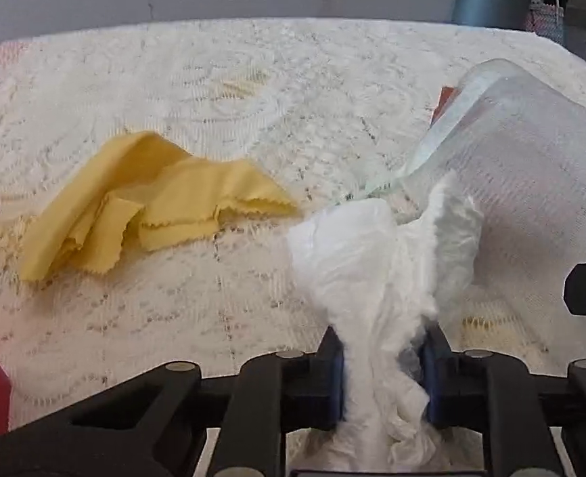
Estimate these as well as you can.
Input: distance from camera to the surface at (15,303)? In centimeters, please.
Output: Roughly 18.9 cm.
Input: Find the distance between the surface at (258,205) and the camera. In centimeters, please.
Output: It's 23.0 cm away.
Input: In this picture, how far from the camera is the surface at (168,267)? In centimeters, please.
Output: Its depth is about 20.6 cm.
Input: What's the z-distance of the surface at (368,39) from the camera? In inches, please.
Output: Approximately 15.8 in.
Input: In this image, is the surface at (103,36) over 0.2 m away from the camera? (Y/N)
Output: Y
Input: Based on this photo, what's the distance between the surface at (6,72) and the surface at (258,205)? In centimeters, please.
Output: They're about 26.8 cm apart.
